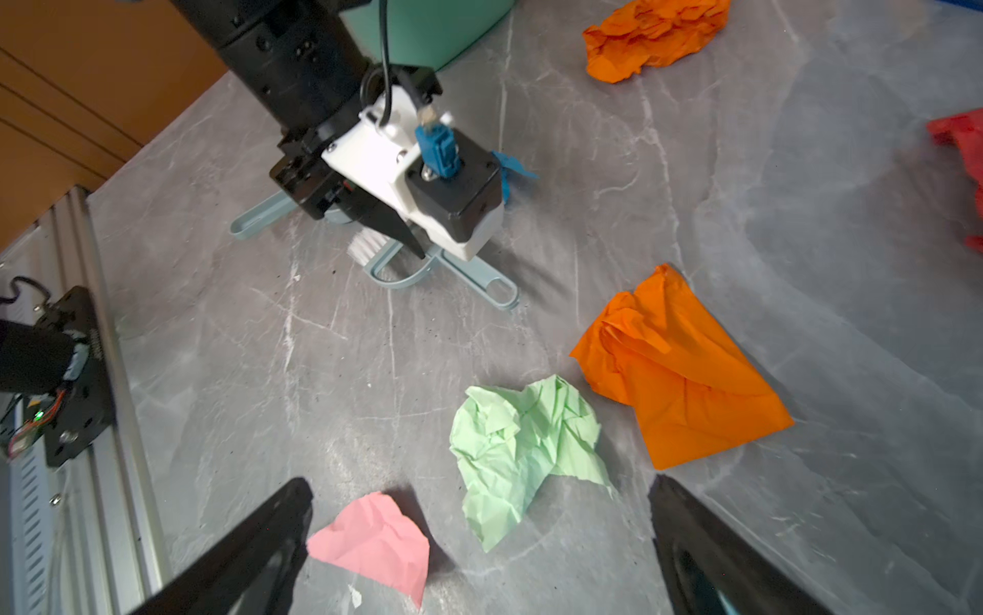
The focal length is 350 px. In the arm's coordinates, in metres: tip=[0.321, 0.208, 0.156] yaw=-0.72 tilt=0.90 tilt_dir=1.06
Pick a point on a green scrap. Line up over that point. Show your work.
Green scrap: at (527, 434)
Where the gripper would land: (528, 472)
Error right in the picture ≈ 0.001 m
Error up in the picture ≈ 0.020 m
Picture right, in the arm's axes = (cos(yaw), sin(yaw)) = (cos(-0.72), sin(-0.72)) = (0.752, -0.659)
Picture up, in the arm's axes = (-sin(yaw), cos(yaw)) = (0.659, 0.752)
Move = error right · picture right + error up · picture up = 0.001 · (0.752, -0.659) + 0.020 · (0.659, 0.752) = (0.014, 0.014) m
Goal = tip + move = (0.321, 0.208) + (0.014, 0.014) = (0.335, 0.222) m
Distance to move = √(0.014² + 0.014²) = 0.01980 m
Already lined up (within 0.02 m)? 0.01980 < 0.02, so yes
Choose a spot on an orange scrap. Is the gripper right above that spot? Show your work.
Orange scrap: at (657, 355)
Where the gripper would land: (528, 472)
Error right in the picture ≈ 0.080 m
Error up in the picture ≈ 0.060 m
Picture right, in the arm's axes = (cos(yaw), sin(yaw)) = (cos(-0.72), sin(-0.72)) = (0.752, -0.659)
Picture up, in the arm's axes = (-sin(yaw), cos(yaw)) = (0.659, 0.752)
Move = error right · picture right + error up · picture up = 0.080 · (0.752, -0.659) + 0.060 · (0.659, 0.752) = (0.100, -0.008) m
Goal = tip + move = (0.321, 0.208) + (0.100, -0.008) = (0.421, 0.200) m
Distance to move = √(0.100² + (-0.008)²) = 0.100 m
Lined up (within 0.02 m)? 0.100 ≥ 0.02, so no
